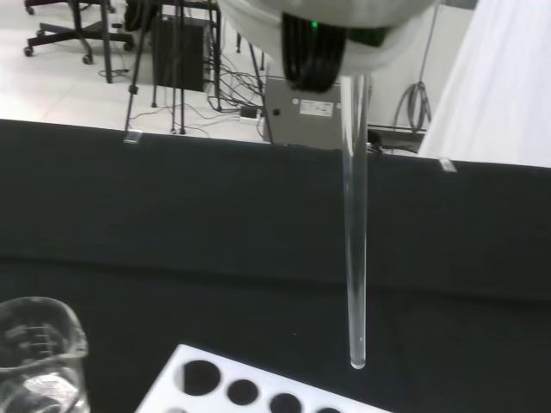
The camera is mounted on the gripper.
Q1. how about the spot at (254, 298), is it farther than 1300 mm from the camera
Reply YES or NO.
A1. NO

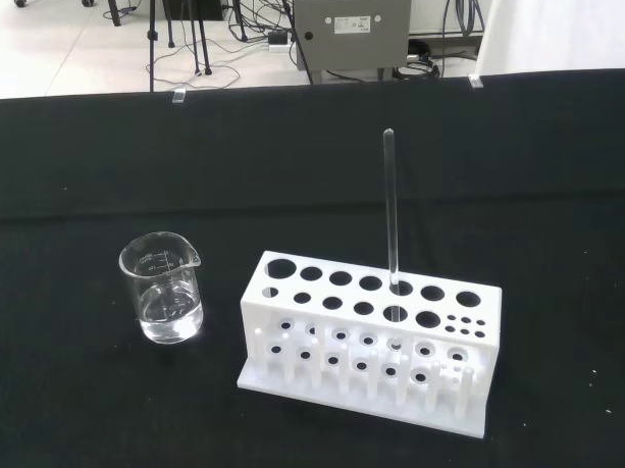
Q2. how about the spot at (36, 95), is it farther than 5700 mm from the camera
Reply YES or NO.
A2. NO

